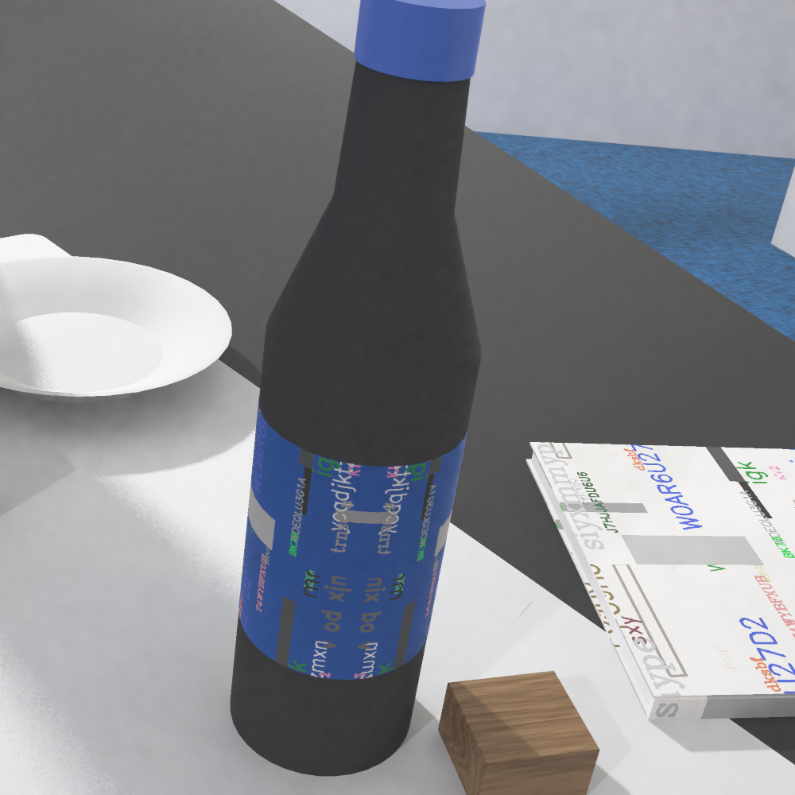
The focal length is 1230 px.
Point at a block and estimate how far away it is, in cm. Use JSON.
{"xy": [517, 736], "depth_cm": 37.7}
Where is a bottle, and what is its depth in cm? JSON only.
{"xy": [363, 413], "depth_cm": 31.7}
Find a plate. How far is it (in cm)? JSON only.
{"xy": [102, 328], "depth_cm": 60.7}
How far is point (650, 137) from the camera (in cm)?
354.2
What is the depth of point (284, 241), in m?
0.745
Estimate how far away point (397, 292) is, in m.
0.309
